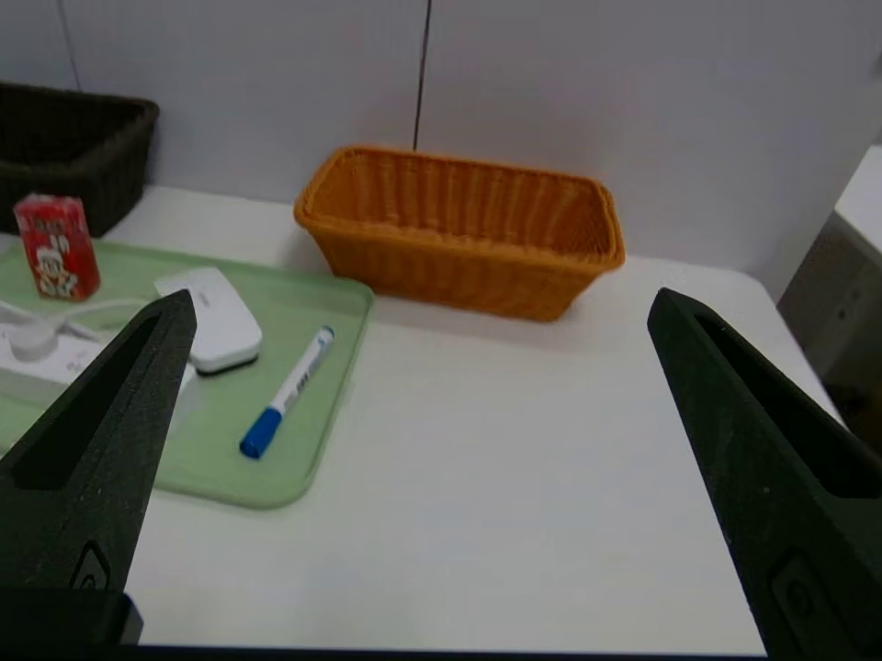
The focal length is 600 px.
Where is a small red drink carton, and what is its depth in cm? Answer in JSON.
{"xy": [51, 218], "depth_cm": 49.9}
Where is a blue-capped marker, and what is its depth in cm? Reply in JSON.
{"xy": [259, 434], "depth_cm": 41.1}
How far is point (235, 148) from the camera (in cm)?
70.3
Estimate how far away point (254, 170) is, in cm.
71.7
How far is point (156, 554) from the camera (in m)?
0.36
